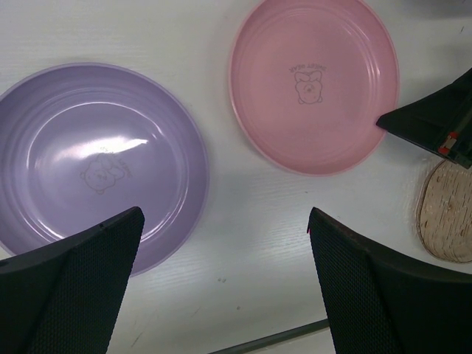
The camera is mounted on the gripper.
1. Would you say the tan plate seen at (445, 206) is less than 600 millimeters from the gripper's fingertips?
yes
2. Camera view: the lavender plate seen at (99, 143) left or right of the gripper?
left
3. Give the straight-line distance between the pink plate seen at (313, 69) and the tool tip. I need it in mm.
244
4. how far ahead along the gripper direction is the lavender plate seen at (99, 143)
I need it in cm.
12.0
